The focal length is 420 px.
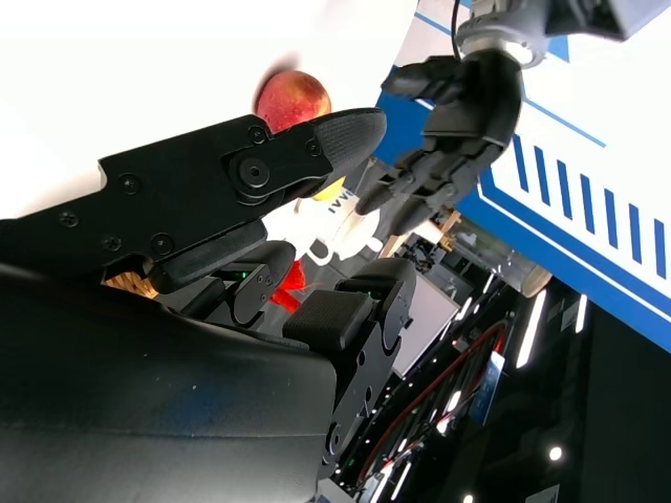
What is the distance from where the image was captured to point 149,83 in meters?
0.265

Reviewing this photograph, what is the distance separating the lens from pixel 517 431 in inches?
160.31

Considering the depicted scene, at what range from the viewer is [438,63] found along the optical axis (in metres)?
0.316

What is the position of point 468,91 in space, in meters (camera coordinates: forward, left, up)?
(0.339, -0.107, 0.134)

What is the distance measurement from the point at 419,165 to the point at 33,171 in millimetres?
292

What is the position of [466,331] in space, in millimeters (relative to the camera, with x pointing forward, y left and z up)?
(6088, -1879, -1136)

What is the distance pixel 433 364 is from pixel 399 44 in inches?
228.16

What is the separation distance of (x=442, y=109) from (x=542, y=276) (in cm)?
127.5

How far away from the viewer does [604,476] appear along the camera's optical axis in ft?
9.986

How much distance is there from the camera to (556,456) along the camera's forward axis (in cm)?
349.1

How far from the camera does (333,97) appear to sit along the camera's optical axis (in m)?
0.512

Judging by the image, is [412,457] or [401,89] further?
[412,457]

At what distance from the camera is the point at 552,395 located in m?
3.998

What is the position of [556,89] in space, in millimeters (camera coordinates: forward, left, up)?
(957, -509, 386)

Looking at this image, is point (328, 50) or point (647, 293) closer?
point (328, 50)

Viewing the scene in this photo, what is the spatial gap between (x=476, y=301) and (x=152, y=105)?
628.3 cm

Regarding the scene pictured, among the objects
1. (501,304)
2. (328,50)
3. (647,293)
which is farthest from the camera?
(501,304)

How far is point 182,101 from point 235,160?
25.9 centimetres

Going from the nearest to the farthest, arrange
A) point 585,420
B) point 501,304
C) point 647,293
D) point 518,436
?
1. point 647,293
2. point 585,420
3. point 518,436
4. point 501,304

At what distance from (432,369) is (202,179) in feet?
20.399

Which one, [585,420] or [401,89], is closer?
[401,89]

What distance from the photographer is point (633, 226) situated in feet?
3.340

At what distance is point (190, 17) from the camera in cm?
26.2
